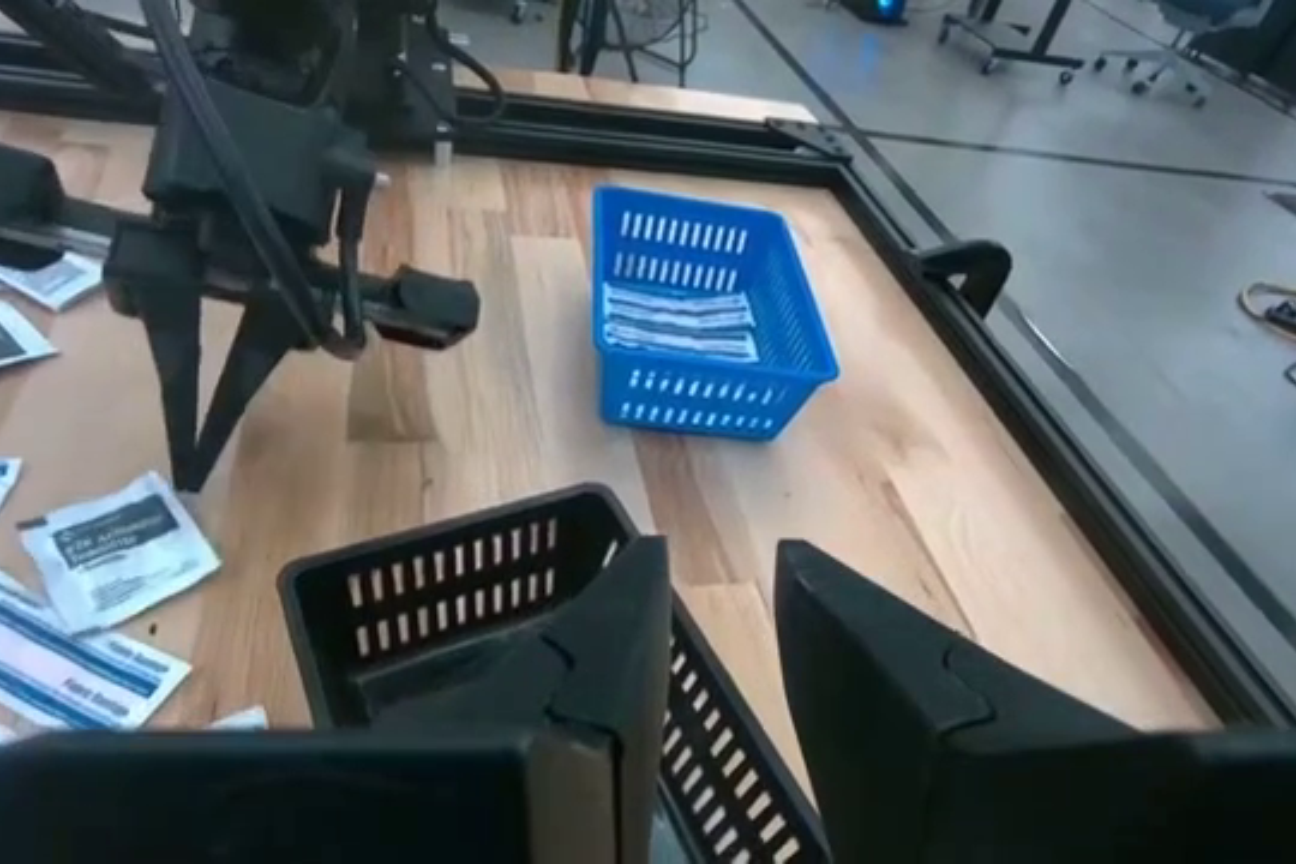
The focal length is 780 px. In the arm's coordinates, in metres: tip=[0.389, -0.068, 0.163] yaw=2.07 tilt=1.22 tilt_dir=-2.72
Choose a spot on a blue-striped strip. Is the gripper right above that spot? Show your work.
Blue-striped strip: pixel (133, 680)
Going straight down, the gripper lands: below the picture
Error right in the picture ≈ -0.147 m
Error up in the picture ≈ 0.067 m
Picture right, in the arm's axes = (cos(yaw), sin(yaw)) = (cos(2.07), sin(2.07)) = (-0.479, 0.878)
Picture up, in the arm's axes = (-sin(yaw), cos(yaw)) = (-0.878, -0.479)
Move = error right * picture right + error up * picture up = -0.147 * (-0.479, 0.878) + 0.067 * (-0.878, -0.479) = (0.012, -0.161) m
Target = tip + move = (0.389, -0.068) + (0.012, -0.161) = (0.401, -0.229) m
Distance to move = sqrt(0.012^2 + (-0.161)^2) = 0.161 m
Lined up (within 0.02 m)? 0.161 >= 0.02, so no
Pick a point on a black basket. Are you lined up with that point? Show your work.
Black basket: pixel (438, 584)
Going straight down, the gripper lands: below the picture
Error right in the picture ≈ -0.054 m
Error up in the picture ≈ 0.092 m
Picture right, in the arm's axes = (cos(yaw), sin(yaw)) = (cos(2.07), sin(2.07)) = (-0.479, 0.878)
Picture up, in the arm's axes = (-sin(yaw), cos(yaw)) = (-0.878, -0.479)
Move = error right * picture right + error up * picture up = -0.054 * (-0.479, 0.878) + 0.092 * (-0.878, -0.479) = (-0.055, -0.091) m
Target = tip + move = (0.389, -0.068) + (-0.055, -0.091) = (0.334, -0.159) m
Distance to move = sqrt((-0.055)^2 + (-0.091)^2) = 0.106 m
Lined up (within 0.02 m)? 0.106 >= 0.02, so no
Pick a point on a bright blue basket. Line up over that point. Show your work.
Bright blue basket: pixel (678, 243)
Going straight down, the gripper lands: below the picture
Error right in the picture ≈ 0.033 m
Error up in the picture ≈ 0.355 m
Picture right, in the arm's axes = (cos(yaw), sin(yaw)) = (cos(2.07), sin(2.07)) = (-0.479, 0.878)
Picture up, in the arm's axes = (-sin(yaw), cos(yaw)) = (-0.878, -0.479)
Move = error right * picture right + error up * picture up = 0.033 * (-0.479, 0.878) + 0.355 * (-0.878, -0.479) = (-0.327, -0.141) m
Target = tip + move = (0.389, -0.068) + (-0.327, -0.141) = (0.062, -0.209) m
Distance to move = sqrt((-0.327)^2 + (-0.141)^2) = 0.356 m
Lined up before moving (within 0.02 m)? 0.356 >= 0.02, so no
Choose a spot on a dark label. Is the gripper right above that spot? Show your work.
Dark label: pixel (128, 526)
Going straight down, the gripper lands: below the picture
Error right in the picture ≈ -0.176 m
Error up in the picture ≈ 0.126 m
Picture right, in the arm's axes = (cos(yaw), sin(yaw)) = (cos(2.07), sin(2.07)) = (-0.479, 0.878)
Picture up, in the arm's axes = (-sin(yaw), cos(yaw)) = (-0.878, -0.479)
Move = error right * picture right + error up * picture up = -0.176 * (-0.479, 0.878) + 0.126 * (-0.878, -0.479) = (-0.026, -0.215) m
Target = tip + move = (0.389, -0.068) + (-0.026, -0.215) = (0.363, -0.283) m
Distance to move = sqrt((-0.026)^2 + (-0.215)^2) = 0.217 m
Lined up (within 0.02 m)? 0.217 >= 0.02, so no
